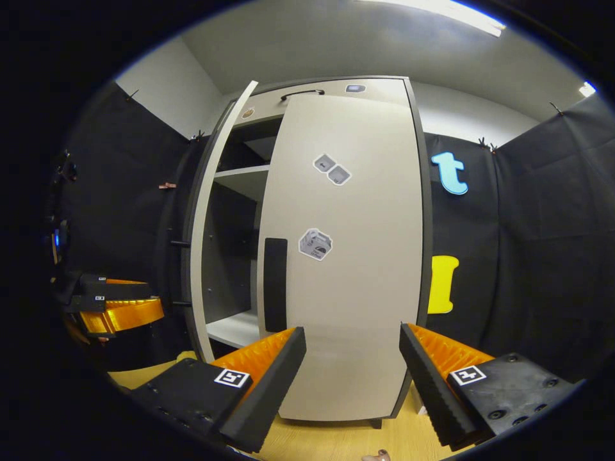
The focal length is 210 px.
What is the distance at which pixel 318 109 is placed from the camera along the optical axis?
1.159 ft

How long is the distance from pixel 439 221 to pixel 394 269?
0.717 meters

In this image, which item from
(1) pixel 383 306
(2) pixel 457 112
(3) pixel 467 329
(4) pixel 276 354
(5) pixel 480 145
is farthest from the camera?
(2) pixel 457 112

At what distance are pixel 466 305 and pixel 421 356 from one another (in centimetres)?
100.9

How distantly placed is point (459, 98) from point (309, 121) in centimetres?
160.1

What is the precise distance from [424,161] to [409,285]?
0.823 ft

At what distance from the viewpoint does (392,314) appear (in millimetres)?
277

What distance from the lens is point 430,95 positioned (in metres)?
1.001

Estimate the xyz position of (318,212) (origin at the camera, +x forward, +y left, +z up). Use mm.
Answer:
(320, -16, 33)

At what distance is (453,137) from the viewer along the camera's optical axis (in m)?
0.838

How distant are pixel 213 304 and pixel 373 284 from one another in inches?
17.81

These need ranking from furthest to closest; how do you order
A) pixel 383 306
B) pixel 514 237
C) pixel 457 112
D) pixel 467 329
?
1. pixel 457 112
2. pixel 467 329
3. pixel 514 237
4. pixel 383 306

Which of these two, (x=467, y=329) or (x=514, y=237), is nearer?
(x=514, y=237)

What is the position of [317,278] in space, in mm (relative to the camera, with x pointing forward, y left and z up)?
(308, -14, -84)

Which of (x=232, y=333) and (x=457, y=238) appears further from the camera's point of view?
(x=457, y=238)

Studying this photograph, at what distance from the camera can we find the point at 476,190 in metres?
0.761

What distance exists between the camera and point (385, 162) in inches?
12.28

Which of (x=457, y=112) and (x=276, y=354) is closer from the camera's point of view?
(x=276, y=354)

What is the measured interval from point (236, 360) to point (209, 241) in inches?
18.65

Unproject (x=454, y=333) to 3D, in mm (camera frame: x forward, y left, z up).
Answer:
(705, -713, -608)

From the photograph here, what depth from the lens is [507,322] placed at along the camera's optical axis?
52.3 centimetres

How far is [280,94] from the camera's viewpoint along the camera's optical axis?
0.441m

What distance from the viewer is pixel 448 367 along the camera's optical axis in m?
0.059
